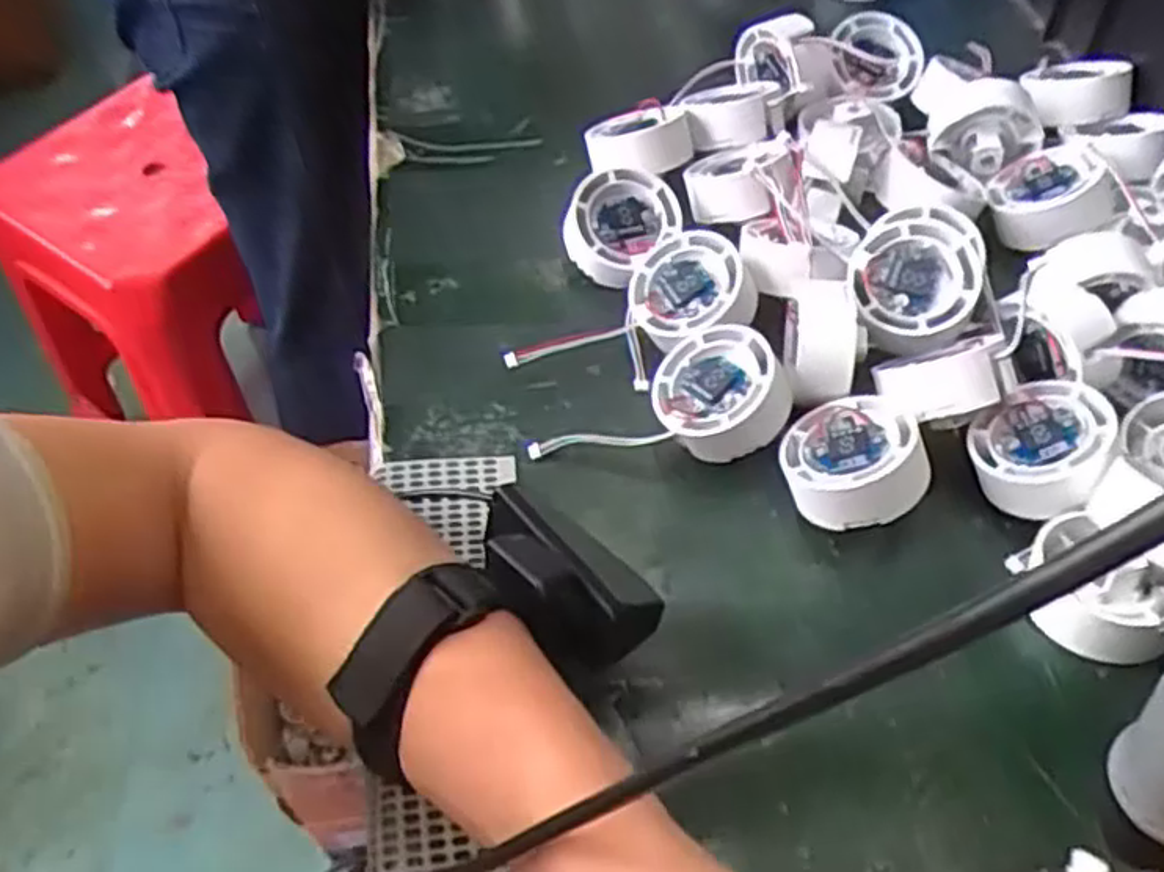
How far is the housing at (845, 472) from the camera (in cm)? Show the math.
Edges: (779, 463), (931, 463)
True size ≈ 6.1 cm
Size in the image = 931 − 779 = 152 px
Focal length ≈ 970 px
Depth = focal length × true size / size in the image = 970 × 6.1 / 152 = 38.9 cm
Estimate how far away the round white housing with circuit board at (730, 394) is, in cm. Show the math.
Edges: (650, 394), (792, 394)
True size ≈ 6.1 cm
Size in the image = 792 − 650 = 142 px
Depth = focal length × true size / size in the image = 970 × 6.1 / 142 = 41.7 cm
